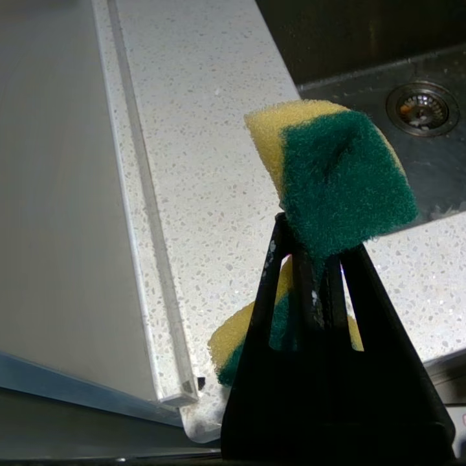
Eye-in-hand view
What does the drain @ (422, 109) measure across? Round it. 0.11 m
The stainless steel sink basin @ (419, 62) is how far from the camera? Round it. 0.71 m
